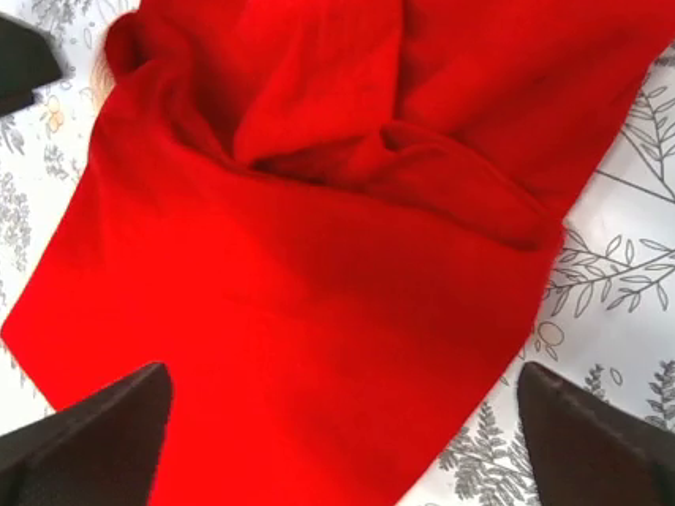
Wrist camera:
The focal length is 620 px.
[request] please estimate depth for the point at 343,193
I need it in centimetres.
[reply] 20.4cm
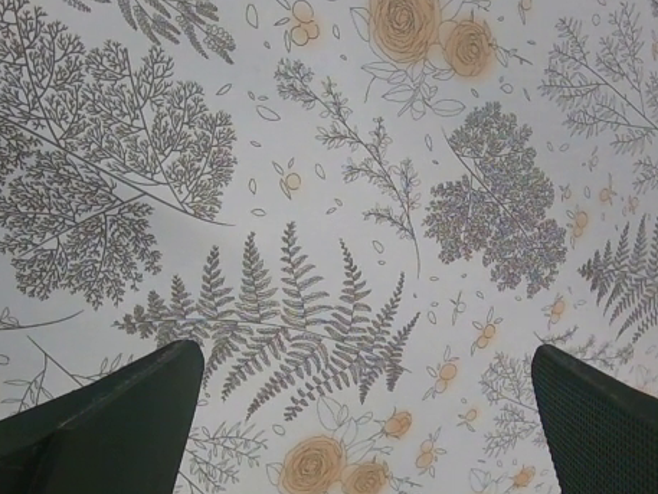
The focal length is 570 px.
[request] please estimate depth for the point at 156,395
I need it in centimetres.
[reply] 12.1cm
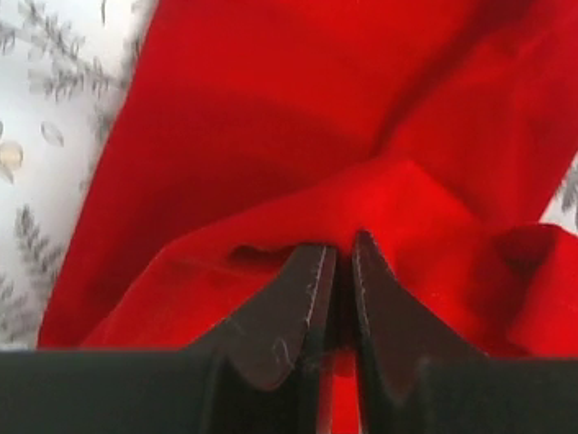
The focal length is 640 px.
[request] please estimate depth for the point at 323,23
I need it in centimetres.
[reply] 21.4cm
